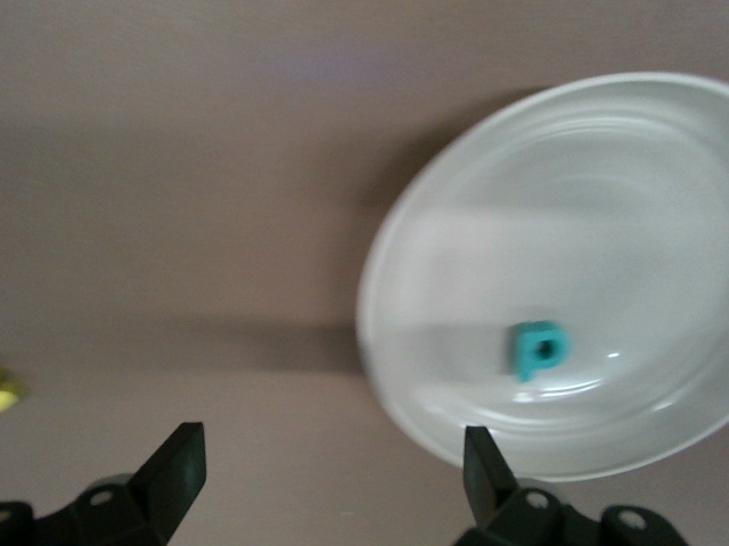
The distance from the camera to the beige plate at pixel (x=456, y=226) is 19.3 centimeters.
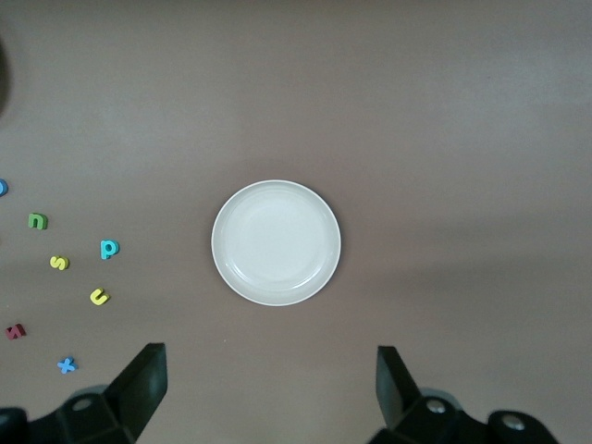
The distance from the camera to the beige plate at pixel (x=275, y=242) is 56.9 centimeters.
